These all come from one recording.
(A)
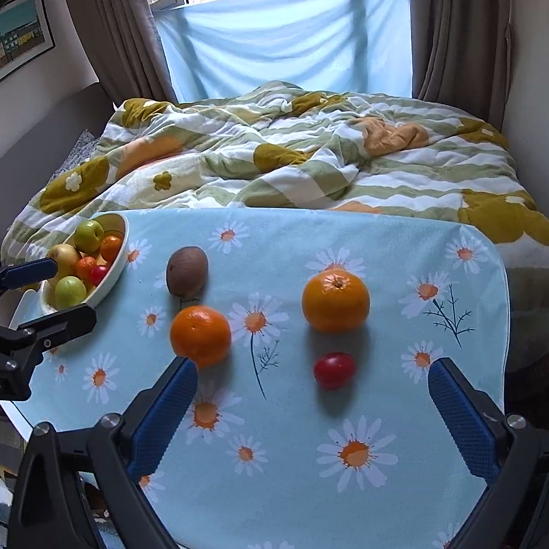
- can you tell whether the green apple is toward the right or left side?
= left
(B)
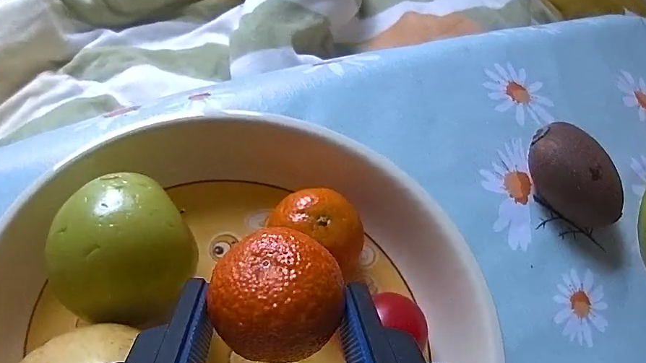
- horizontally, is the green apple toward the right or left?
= left
